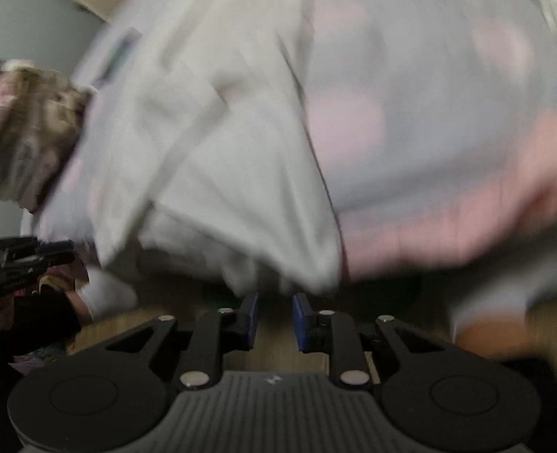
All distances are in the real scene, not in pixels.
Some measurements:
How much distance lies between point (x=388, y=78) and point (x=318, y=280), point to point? ~0.172 m
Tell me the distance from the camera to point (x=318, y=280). 0.186 m from the camera.
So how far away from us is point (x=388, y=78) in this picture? It's about 0.187 m away.
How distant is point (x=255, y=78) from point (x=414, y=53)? Close to 0.149 m.
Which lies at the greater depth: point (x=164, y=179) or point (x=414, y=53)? Point (x=164, y=179) is deeper.
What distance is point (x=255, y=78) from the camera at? 0.228 m.
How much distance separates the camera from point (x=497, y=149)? I'd estimate 0.139 m.
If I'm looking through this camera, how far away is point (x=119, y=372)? I'd say 0.051 m.
